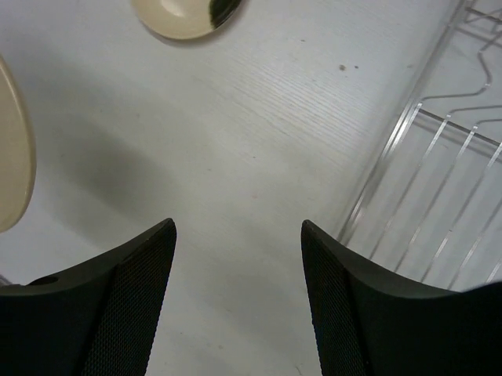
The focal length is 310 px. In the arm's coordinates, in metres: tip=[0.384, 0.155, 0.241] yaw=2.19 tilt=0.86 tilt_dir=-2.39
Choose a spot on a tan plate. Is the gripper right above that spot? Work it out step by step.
Tan plate: pixel (18, 166)
Going straight down, the gripper lands at: (274, 199)
Offset right in the picture ≈ -0.163 m
Offset up in the picture ≈ 0.031 m
Picture right, in the arm's axes = (cos(yaw), sin(yaw)) = (cos(2.19), sin(2.19)) = (-0.580, 0.814)
Picture up, in the arm's axes = (-sin(yaw), cos(yaw)) = (-0.814, -0.580)
Move = offset right × picture right + offset up × picture up = -0.163 × (-0.580, 0.814) + 0.031 × (-0.814, -0.580) = (0.069, -0.151) m
Goal = tip + move = (0.384, 0.155) + (0.069, -0.151) = (0.453, 0.004) m
Distance to move = √(0.069² + (-0.151)²) = 0.166 m
Lined up (within 0.02 m)? 0.166 ≥ 0.02, so no
